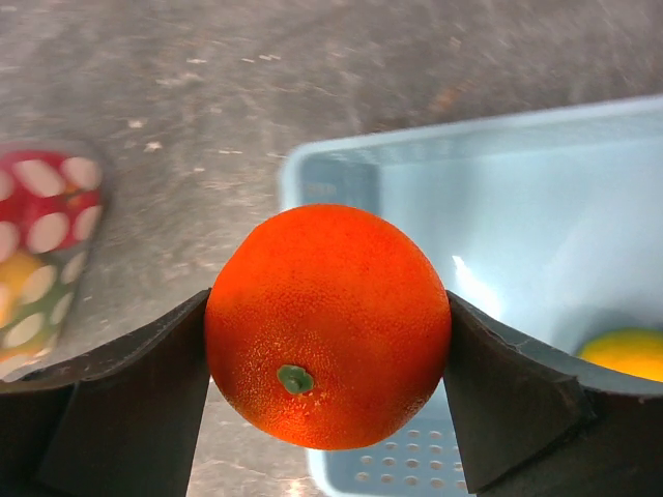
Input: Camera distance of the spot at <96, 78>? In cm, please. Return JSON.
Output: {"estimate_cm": 33.5}
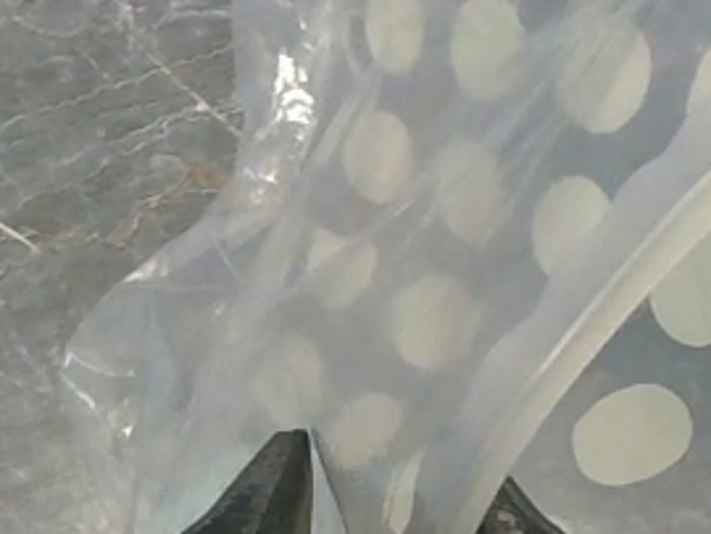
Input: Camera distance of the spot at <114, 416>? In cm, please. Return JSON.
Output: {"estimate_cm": 35.4}
